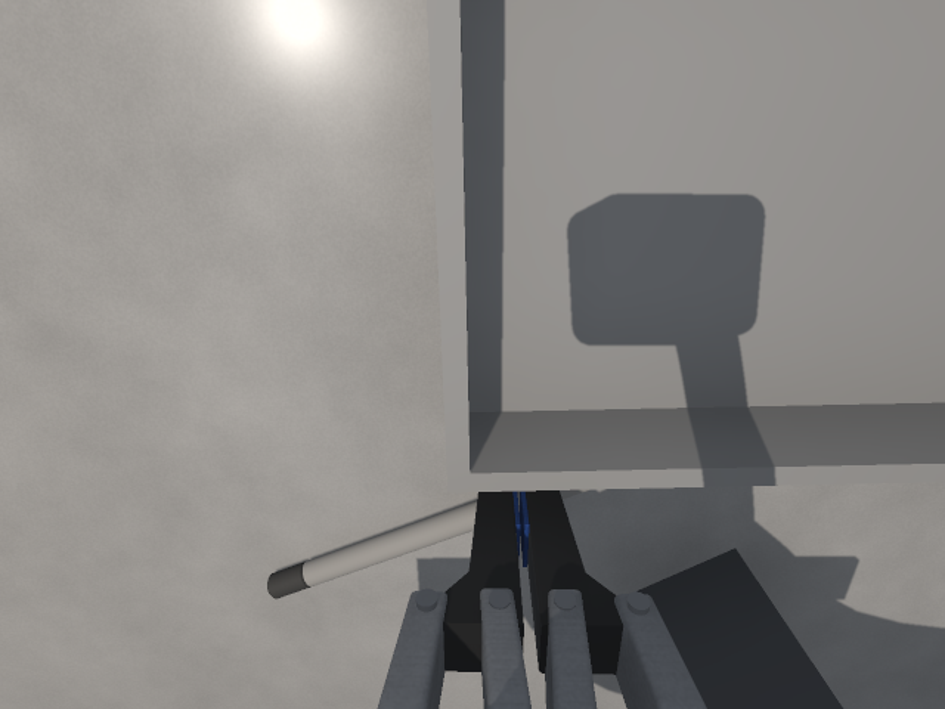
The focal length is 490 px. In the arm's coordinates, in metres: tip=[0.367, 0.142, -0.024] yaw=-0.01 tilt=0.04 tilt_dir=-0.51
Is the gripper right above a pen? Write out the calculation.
Pen: pixel (378, 548)
Where the gripper would land: (513, 473)
Gap right in the picture: about -0.044 m
Gap up in the picture: about -0.023 m
Picture right, in the arm's axes = (cos(yaw), sin(yaw)) = (cos(-0.01), sin(-0.01)) = (1.000, -0.010)
Picture up, in the arm's axes = (-sin(yaw), cos(yaw)) = (0.010, 1.000)
Move = gap right * picture right + gap up * picture up = -0.044 * (1.000, -0.010) + (-0.023) * (0.010, 1.000) = (-0.044, -0.023) m
Target = tip + move = (0.367, 0.142) + (-0.044, -0.023) = (0.323, 0.119) m
Distance to move = sqrt((-0.044)^2 + (-0.023)^2) = 0.050 m
Lined up (within 0.02 m)? 0.050 >= 0.02, so no
